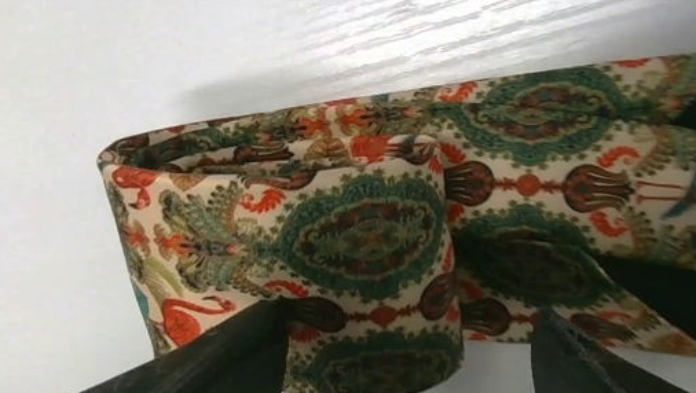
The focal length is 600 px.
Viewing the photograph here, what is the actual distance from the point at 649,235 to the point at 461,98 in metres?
0.059

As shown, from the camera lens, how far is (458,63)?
0.161 meters

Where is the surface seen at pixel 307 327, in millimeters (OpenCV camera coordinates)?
(-9, 32, 143)

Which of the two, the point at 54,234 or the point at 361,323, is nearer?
the point at 361,323

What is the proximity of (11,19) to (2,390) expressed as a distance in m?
0.154

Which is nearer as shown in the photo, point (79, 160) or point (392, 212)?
point (392, 212)

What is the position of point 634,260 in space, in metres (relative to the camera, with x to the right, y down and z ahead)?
(0.071, 0.016, 0.140)

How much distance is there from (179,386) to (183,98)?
0.400 feet

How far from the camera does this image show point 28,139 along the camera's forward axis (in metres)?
0.226

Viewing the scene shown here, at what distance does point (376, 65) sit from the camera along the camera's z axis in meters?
0.170

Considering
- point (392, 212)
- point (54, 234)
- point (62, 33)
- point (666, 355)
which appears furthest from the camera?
point (54, 234)

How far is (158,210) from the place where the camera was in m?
0.146

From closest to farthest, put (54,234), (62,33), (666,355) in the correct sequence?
(666,355), (62,33), (54,234)

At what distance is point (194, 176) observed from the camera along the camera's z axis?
140mm

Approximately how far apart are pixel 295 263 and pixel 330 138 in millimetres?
44

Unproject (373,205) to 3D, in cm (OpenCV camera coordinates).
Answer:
(0.6, 0.2, 13.2)

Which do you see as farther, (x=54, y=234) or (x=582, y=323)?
(x=54, y=234)

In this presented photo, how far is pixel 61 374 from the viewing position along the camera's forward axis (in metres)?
0.250

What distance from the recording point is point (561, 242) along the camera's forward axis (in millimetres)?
143

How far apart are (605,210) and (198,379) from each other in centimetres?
10.0

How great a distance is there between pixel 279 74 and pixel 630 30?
97mm

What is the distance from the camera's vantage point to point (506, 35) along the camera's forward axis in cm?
15.4

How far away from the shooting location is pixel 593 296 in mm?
145
